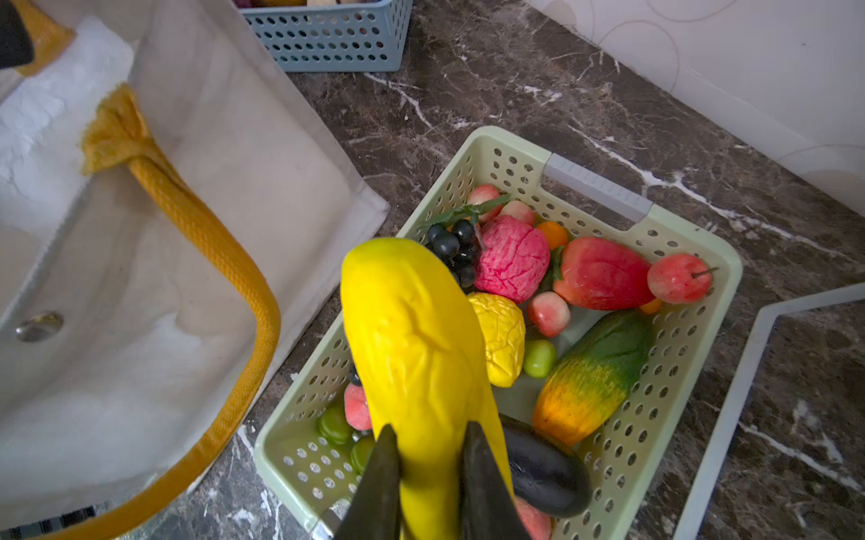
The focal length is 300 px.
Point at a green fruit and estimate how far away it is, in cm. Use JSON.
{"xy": [539, 361], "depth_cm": 24.6}
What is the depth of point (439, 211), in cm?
26.0
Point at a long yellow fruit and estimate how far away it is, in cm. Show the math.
Position in the image: (412, 329)
Edges: (368, 403), (486, 369)
Apparent span = sqrt((486 - 368)^2 + (403 - 369)^2) = 123 px
Actual span: about 3.5 cm
Distance = focal length * actual span / apparent span = 300 * 3.5 / 123 = 8.5 cm
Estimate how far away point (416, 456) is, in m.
0.076
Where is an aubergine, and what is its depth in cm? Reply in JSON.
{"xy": [548, 471], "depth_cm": 19.4}
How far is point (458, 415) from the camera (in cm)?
8.0
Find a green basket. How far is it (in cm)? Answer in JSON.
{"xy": [304, 467], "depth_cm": 22.3}
